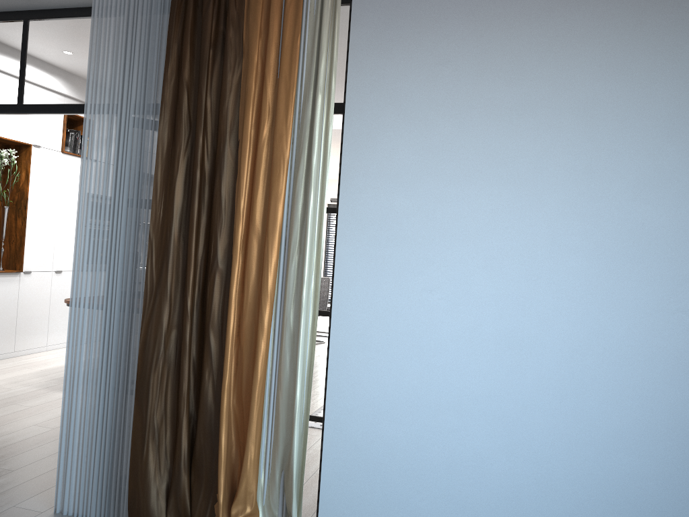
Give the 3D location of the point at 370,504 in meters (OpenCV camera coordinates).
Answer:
(0.12, 1.09, 2.68)

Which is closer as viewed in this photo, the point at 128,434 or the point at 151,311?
the point at 151,311

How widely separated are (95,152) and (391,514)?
2.26m

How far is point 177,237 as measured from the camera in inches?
109

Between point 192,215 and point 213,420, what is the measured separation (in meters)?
0.95

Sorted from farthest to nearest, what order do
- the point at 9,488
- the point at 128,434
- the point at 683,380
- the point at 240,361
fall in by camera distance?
the point at 9,488 → the point at 128,434 → the point at 240,361 → the point at 683,380

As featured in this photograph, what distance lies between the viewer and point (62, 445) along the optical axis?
120 inches

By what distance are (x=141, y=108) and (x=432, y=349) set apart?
6.01ft

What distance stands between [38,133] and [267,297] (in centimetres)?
542

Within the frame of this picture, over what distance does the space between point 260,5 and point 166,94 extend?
604 mm

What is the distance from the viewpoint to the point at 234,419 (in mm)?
2757

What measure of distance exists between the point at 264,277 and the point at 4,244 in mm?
5091

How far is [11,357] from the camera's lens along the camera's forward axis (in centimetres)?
666

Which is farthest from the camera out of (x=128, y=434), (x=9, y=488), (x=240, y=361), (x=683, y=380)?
(x=9, y=488)

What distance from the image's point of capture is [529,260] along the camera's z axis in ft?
8.23

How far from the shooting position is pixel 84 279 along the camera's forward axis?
119 inches

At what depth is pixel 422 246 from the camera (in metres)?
2.63

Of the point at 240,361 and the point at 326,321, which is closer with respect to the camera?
the point at 240,361

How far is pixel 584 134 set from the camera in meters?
2.45

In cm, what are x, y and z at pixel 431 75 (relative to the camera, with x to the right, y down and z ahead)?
(38, -81, 262)

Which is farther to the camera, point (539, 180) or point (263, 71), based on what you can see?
point (263, 71)

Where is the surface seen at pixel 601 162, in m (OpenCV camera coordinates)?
(1.05, -0.39, 2.43)

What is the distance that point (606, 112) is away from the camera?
2431mm
